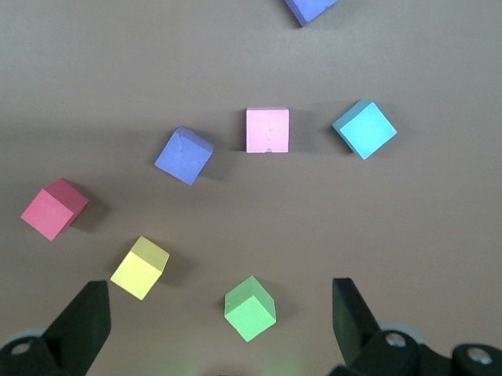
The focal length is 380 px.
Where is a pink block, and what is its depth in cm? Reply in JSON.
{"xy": [58, 203], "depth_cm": 55.7}
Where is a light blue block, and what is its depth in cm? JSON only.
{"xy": [363, 127], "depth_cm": 53.4}
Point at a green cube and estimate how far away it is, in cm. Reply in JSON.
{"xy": [250, 305], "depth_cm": 58.9}
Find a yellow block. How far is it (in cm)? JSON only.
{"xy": [140, 269], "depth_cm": 57.7}
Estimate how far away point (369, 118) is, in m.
0.531
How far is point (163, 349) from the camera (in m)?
0.673
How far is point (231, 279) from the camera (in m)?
0.645
